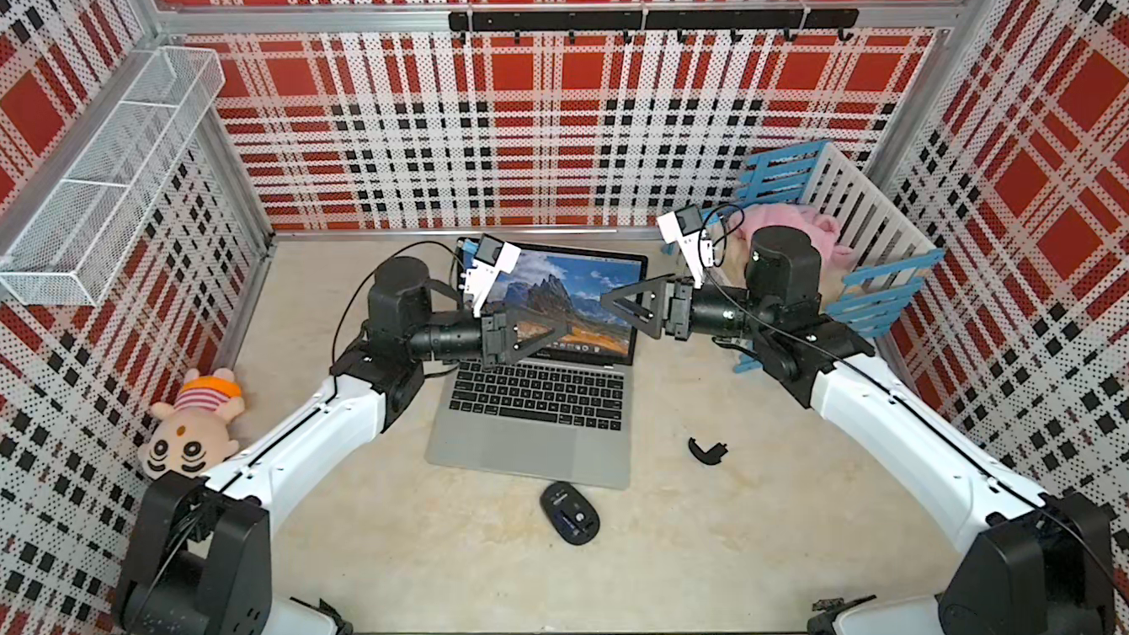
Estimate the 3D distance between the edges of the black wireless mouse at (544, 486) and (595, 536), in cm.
9.7
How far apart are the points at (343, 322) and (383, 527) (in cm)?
36.1
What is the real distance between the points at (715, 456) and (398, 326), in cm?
56.1
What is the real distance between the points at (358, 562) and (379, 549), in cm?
3.1
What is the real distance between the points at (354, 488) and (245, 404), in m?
0.212
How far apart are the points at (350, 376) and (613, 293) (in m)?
0.295
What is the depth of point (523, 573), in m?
0.837
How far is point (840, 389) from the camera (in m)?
0.551
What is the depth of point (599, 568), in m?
0.841
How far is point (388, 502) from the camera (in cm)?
89.9
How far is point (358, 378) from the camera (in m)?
0.611
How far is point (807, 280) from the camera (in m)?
0.598
